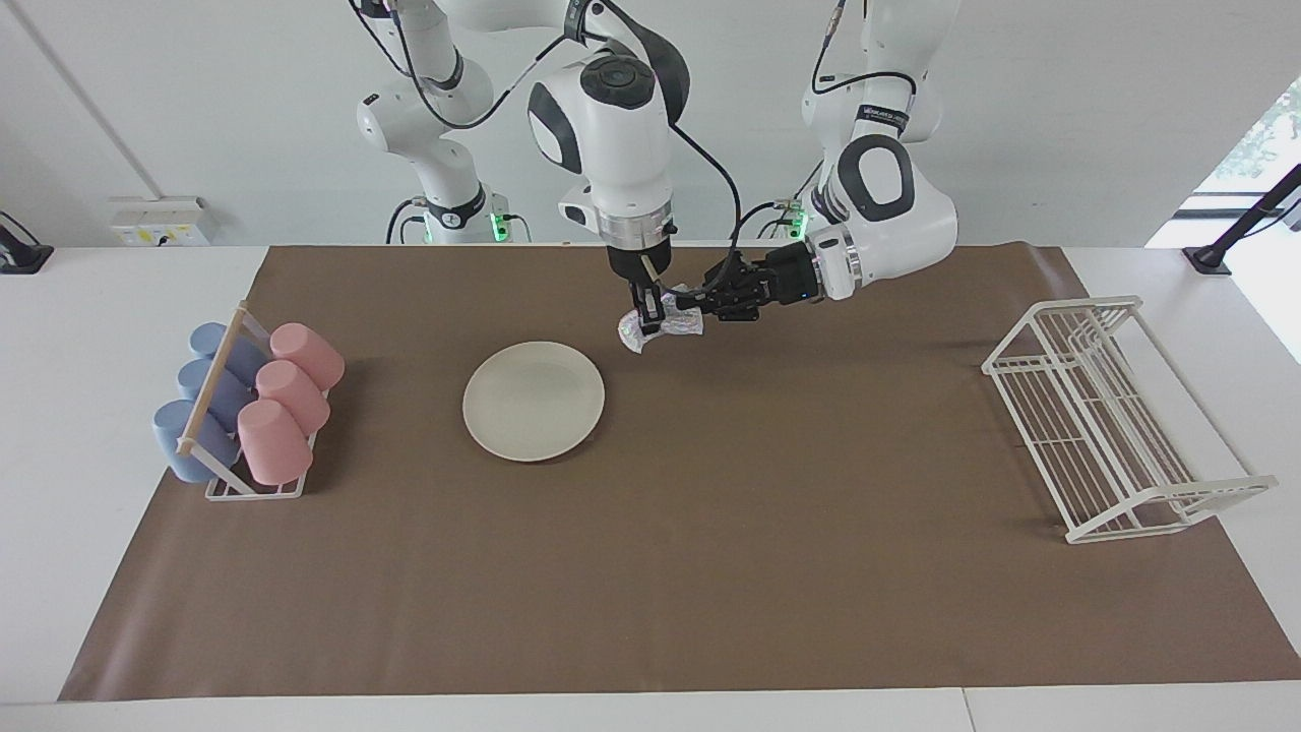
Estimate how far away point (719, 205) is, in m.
1.971
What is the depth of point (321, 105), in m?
1.628
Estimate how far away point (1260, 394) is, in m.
1.077
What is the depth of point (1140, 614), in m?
0.854
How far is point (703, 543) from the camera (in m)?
0.899
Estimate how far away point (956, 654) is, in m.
0.814
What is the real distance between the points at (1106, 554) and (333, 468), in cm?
115.0
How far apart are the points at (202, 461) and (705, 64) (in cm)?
139.1
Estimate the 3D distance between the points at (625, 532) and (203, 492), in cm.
62.3
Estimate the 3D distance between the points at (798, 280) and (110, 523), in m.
1.025
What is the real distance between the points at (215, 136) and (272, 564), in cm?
138.7
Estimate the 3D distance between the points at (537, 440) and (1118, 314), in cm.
93.7
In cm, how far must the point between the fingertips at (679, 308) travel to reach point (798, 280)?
15.9
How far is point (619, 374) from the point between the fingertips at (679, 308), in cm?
26.6
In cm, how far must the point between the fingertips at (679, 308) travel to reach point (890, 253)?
27.1
